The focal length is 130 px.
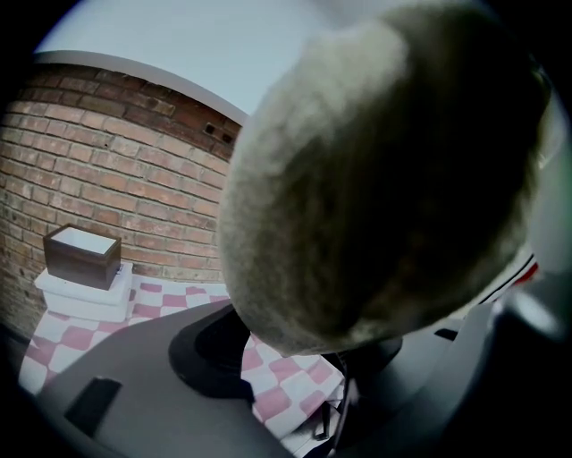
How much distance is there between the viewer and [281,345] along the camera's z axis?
0.074 metres

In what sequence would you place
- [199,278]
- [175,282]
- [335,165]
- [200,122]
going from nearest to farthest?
1. [335,165]
2. [200,122]
3. [175,282]
4. [199,278]

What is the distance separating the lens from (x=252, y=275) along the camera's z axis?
0.066 metres

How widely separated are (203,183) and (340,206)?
552 mm

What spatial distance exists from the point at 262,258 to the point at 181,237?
54.9cm

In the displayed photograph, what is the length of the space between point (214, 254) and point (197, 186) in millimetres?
293

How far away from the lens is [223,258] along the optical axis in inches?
2.93

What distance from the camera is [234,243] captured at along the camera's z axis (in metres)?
0.067

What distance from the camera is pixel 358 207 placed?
4.4 cm

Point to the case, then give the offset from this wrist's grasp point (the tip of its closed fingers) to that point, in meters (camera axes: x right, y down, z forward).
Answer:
(383,169), offset (0.027, -0.075, -0.071)

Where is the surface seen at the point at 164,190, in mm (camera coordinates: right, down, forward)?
(-421, -142, 370)

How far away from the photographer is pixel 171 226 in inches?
16.26

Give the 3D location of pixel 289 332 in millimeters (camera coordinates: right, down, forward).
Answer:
(2, 57, 66)

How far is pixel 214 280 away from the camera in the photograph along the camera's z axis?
57.5 cm

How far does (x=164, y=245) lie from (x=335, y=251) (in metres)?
0.598

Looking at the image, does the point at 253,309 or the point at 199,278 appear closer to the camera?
the point at 253,309

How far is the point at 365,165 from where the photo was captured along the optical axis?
4.1 centimetres

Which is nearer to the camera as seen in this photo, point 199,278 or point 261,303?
point 261,303
